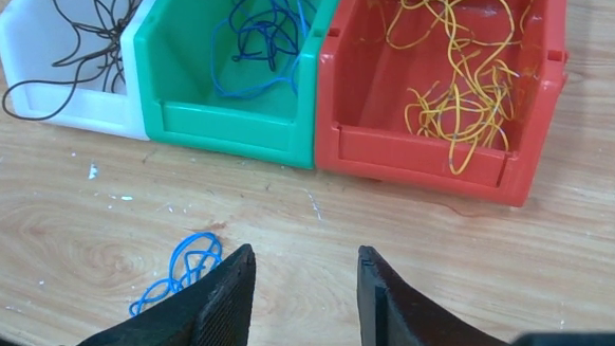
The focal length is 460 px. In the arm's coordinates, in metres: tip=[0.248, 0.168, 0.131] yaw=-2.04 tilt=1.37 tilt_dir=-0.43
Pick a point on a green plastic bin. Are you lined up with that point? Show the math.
Green plastic bin: at (259, 128)
Going straight down, the gripper lands at: (355, 336)
Gap right in the picture: about -0.050 m
Gap up in the picture: about 0.116 m
Picture right, in the arm's axes = (cos(yaw), sin(yaw)) = (cos(-2.04), sin(-2.04)) = (-0.452, -0.892)
Picture up, in the arm's axes = (-sin(yaw), cos(yaw)) = (0.892, -0.452)
Move = gap right * picture right + gap up * picture up = -0.050 * (-0.452, -0.892) + 0.116 * (0.892, -0.452) = (0.126, -0.008) m
Goal = tip + move = (0.248, 0.168) + (0.126, -0.008) = (0.374, 0.160) m
Distance to move = sqrt(0.126^2 + (-0.008)^2) = 0.126 m
Lined up (within 0.02 m)? 0.126 >= 0.02, so no
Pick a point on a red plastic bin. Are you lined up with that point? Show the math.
Red plastic bin: at (365, 143)
Going straight down, the gripper lands at: (355, 336)
Gap right in the picture: about 0.014 m
Gap up in the picture: about 0.097 m
Picture right, in the arm's axes = (cos(yaw), sin(yaw)) = (cos(-2.04), sin(-2.04)) = (-0.452, -0.892)
Picture up, in the arm's axes = (-sin(yaw), cos(yaw)) = (0.892, -0.452)
Move = gap right * picture right + gap up * picture up = 0.014 * (-0.452, -0.892) + 0.097 * (0.892, -0.452) = (0.080, -0.056) m
Goal = tip + move = (0.248, 0.168) + (0.080, -0.056) = (0.328, 0.112) m
Distance to move = sqrt(0.080^2 + (-0.056)^2) = 0.098 m
Lined up (within 0.02 m)? 0.098 >= 0.02, so no
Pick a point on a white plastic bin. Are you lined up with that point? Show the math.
White plastic bin: at (35, 37)
Going straight down, the gripper lands at: (355, 336)
Gap right in the picture: about -0.222 m
Gap up in the picture: about 0.208 m
Picture right, in the arm's axes = (cos(yaw), sin(yaw)) = (cos(-2.04), sin(-2.04)) = (-0.452, -0.892)
Picture up, in the arm's axes = (-sin(yaw), cos(yaw)) = (0.892, -0.452)
Move = gap right * picture right + gap up * picture up = -0.222 * (-0.452, -0.892) + 0.208 * (0.892, -0.452) = (0.286, 0.104) m
Goal = tip + move = (0.248, 0.168) + (0.286, 0.104) = (0.534, 0.272) m
Distance to move = sqrt(0.286^2 + 0.104^2) = 0.304 m
Lined up (within 0.02 m)? 0.304 >= 0.02, so no
